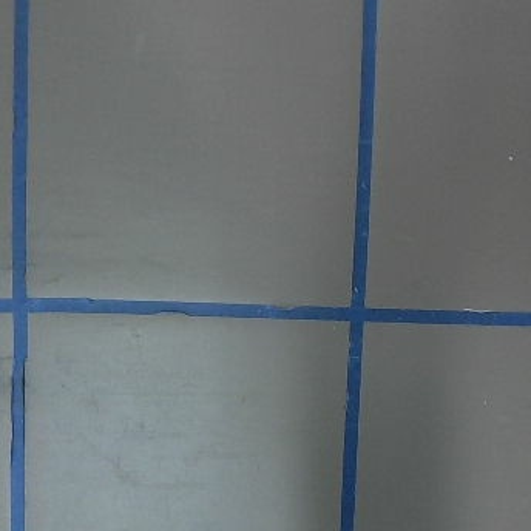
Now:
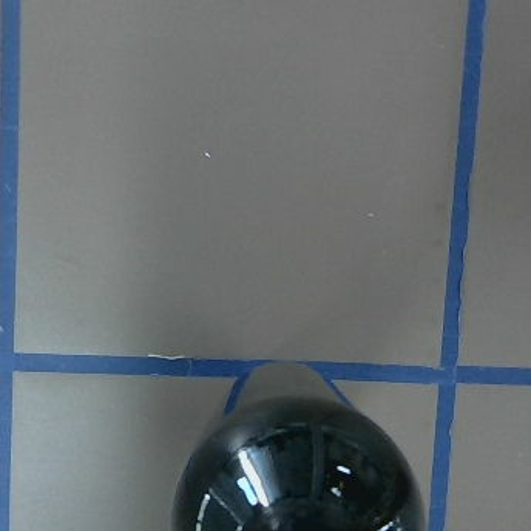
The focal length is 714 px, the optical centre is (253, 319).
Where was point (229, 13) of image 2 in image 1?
[529, 53]
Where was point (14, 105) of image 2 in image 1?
[371, 126]
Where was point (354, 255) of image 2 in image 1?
out of view
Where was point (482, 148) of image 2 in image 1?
out of view
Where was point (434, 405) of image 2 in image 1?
out of view
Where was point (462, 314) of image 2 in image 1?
out of view
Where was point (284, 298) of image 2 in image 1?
out of view
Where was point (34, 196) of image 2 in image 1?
[383, 192]
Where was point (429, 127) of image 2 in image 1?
out of view
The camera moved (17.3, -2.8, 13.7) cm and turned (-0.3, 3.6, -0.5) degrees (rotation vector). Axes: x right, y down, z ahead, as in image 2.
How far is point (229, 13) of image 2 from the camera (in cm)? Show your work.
In image 1: (529, 53)
Lens distortion: small
Corrected for the turn = (529, 53) rotated by (0.3, -3.6, 0.5) degrees = (481, 57)
Disparity in x = 481 - 229 = 252 px
Pixels from centre = 481 - 253 = 228 px
Depth = (focal length · move right - pixels from centre · move ahead) / disparity = (714 · 17.3 - 228 · 13.7) / 252 = (12352.2 - 3123.6) / 252 = 9228.6 / 252 = 36.6 cm
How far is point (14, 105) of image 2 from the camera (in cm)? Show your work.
In image 1: (371, 126)
Lens distortion: small
Corrected for the turn = (371, 126) rotated by (0.3, -3.6, 0.5) degrees = (327, 124)
Disparity in x = 327 - 14 = 313 px
Pixels from centre = 327 - 253 = 74 px
Depth = (focal length · move right - pixels from centre · move ahead) / disparity = (714 · 17.3 - 74 · 13.7) / 313 = (12352.2 - 1013.8) / 313 = 11338.4 / 313 = 36.2 cm
